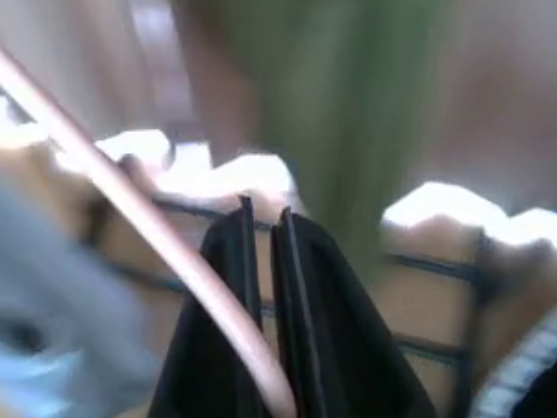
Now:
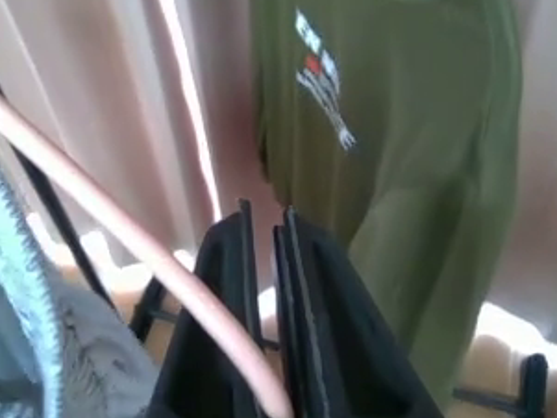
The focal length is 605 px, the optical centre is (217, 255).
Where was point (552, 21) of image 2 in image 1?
out of view
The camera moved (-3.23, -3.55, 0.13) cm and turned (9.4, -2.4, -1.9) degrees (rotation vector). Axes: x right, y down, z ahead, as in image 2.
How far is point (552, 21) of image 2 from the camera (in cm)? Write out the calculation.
Same point in image 1: out of view, so can't triangulate
Depth ≈ 57.0 cm
